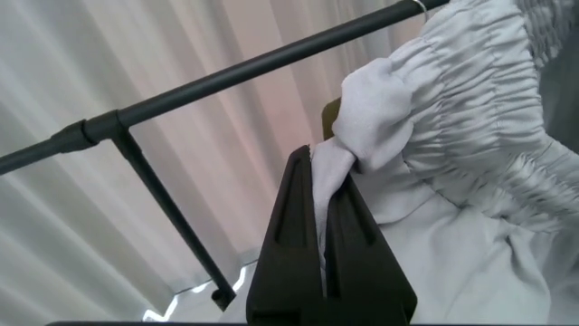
<question>Quick sanity check: the surface at (74, 177) more than 2000 mm out from the camera? Write 1 for yes and 0 for no.</question>
<answer>0</answer>
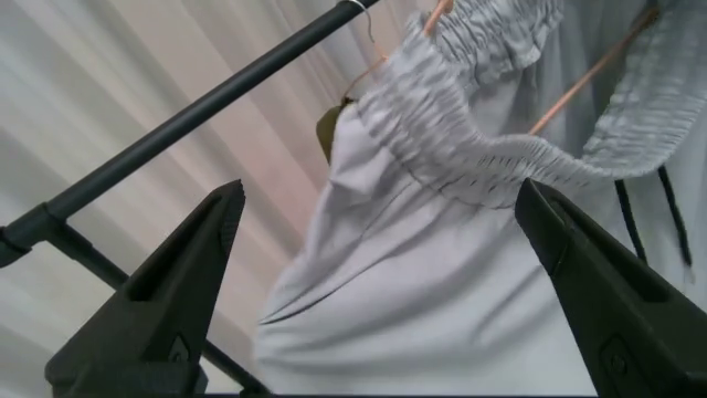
<question>Quick sanity check: the surface at (220, 134) more than 2000 mm out from the camera? Write 1 for yes and 0 for no.</question>
<answer>0</answer>
